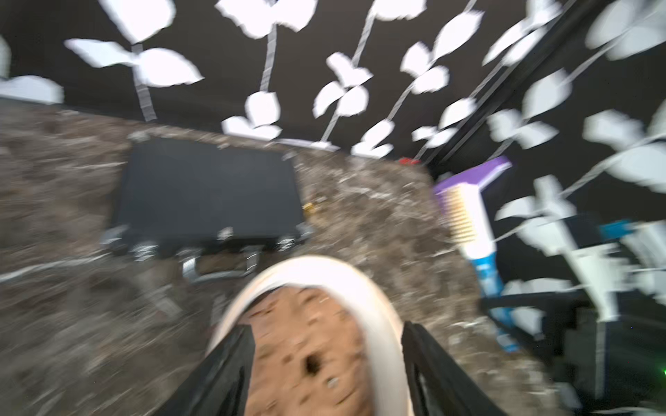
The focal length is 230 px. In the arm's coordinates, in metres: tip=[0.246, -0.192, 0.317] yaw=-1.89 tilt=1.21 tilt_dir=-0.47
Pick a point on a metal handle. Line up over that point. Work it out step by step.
Metal handle: at (253, 250)
Going straight down, the gripper lands at: (241, 392)
Offset right in the image ≈ -0.023 m, after correcting for the viewing angle (in raw pixels, the point is right of the landing spot)
Offset up in the image ≈ 0.187 m
Image right, in the arm's axes = (cos(yaw), sin(yaw)) = (cos(-1.89), sin(-1.89)) = (-0.314, -0.949)
Image up, in the arm's axes = (-sin(yaw), cos(yaw)) = (0.949, -0.314)
Move = offset right × image right + offset up × image up = -0.023 × (-0.314, -0.949) + 0.187 × (0.949, -0.314) = (0.185, -0.037) m
New position = tip + move = (0.246, -0.192) + (0.185, -0.037) = (0.431, -0.229) m
Distance to move = √(0.185² + (-0.037)²) = 0.189 m
Lined up before moving (within 0.02 m)? 0.189 ≥ 0.02, so no
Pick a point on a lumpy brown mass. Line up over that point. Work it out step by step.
Lumpy brown mass: at (310, 370)
Going straight down, the gripper lands at: (241, 392)
Offset right in the image ≈ 0.056 m
Offset up in the image ≈ 0.011 m
Image right, in the arm's axes = (cos(yaw), sin(yaw)) = (cos(-1.89), sin(-1.89)) = (-0.314, -0.949)
Image up, in the arm's axes = (-sin(yaw), cos(yaw)) = (0.949, -0.314)
Move = offset right × image right + offset up × image up = 0.056 × (-0.314, -0.949) + 0.011 × (0.949, -0.314) = (-0.007, -0.057) m
New position = tip + move = (0.246, -0.192) + (-0.007, -0.057) = (0.239, -0.249) m
Distance to move = √((-0.007)² + (-0.057)²) = 0.057 m
Lined up before moving (within 0.02 m)? 0.057 ≥ 0.02, so no
